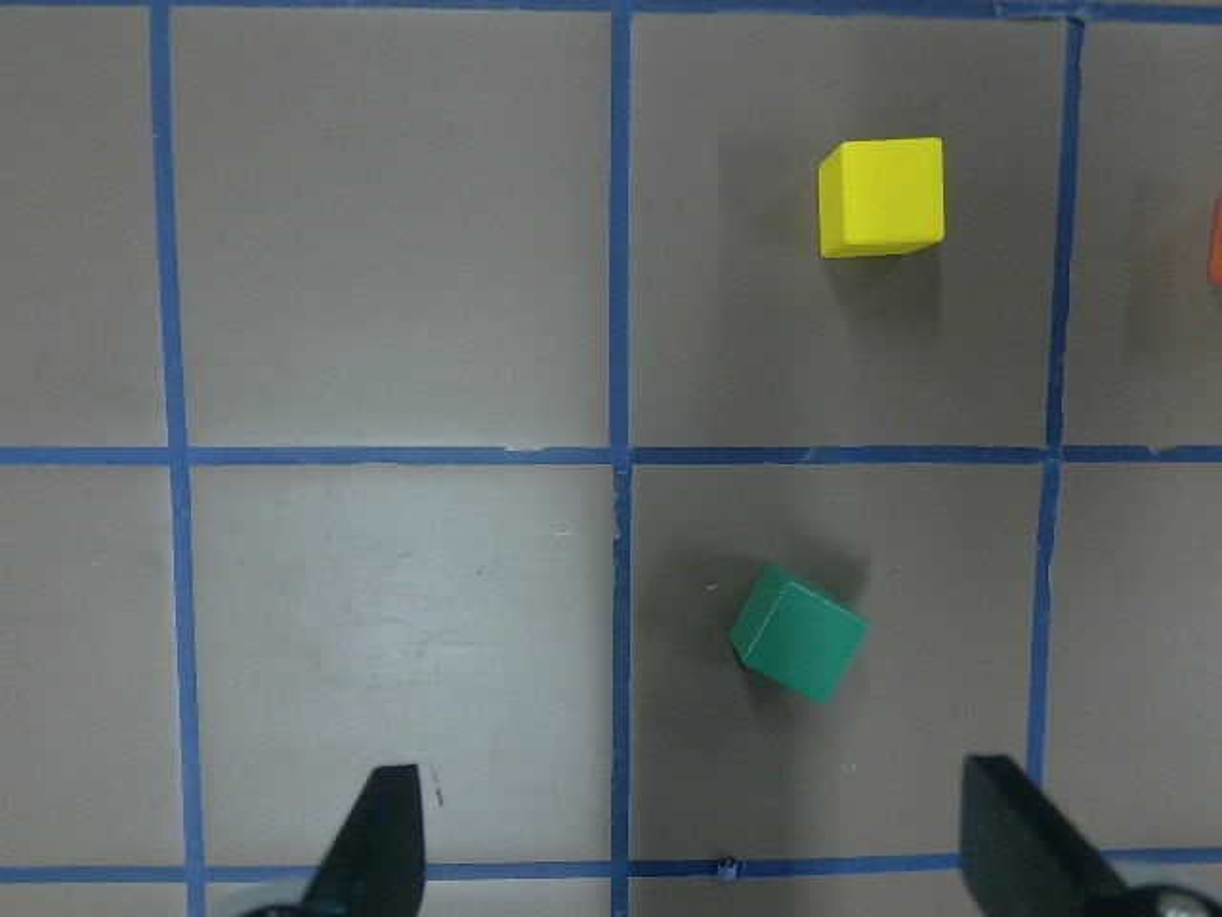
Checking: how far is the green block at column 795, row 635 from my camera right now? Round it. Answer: 18 in.
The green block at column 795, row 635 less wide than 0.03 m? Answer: No.
